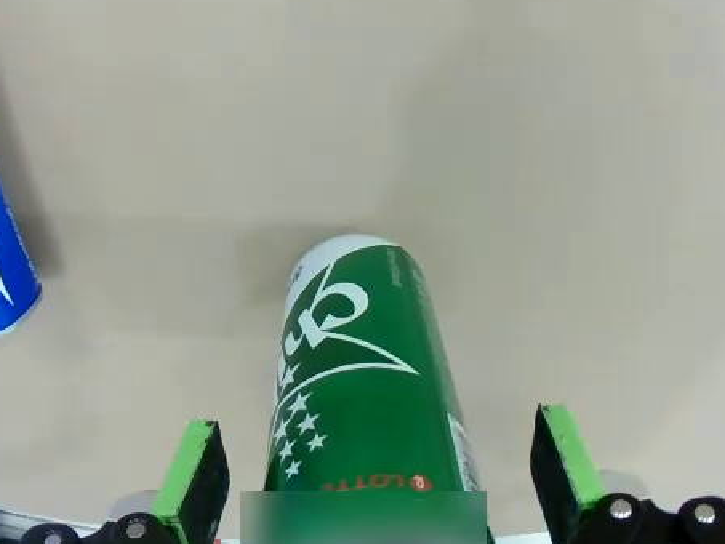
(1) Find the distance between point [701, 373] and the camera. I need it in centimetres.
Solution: 24.1
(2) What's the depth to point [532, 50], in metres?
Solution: 0.167
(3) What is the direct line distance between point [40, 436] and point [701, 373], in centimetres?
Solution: 32.5
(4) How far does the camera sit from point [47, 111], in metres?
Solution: 0.173
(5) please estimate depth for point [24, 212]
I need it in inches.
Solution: 7.6
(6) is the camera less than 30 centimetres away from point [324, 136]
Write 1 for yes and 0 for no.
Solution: 1
